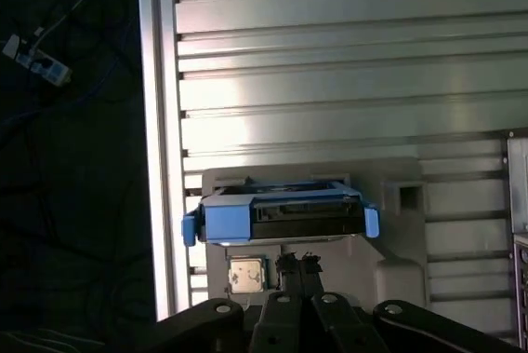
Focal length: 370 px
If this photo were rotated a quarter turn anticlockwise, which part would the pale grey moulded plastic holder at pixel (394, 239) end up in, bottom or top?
top
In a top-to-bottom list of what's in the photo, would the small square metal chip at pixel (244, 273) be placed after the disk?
yes
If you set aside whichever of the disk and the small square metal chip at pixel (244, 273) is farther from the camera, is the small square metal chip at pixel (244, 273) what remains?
no
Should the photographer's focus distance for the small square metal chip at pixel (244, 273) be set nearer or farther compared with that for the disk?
farther
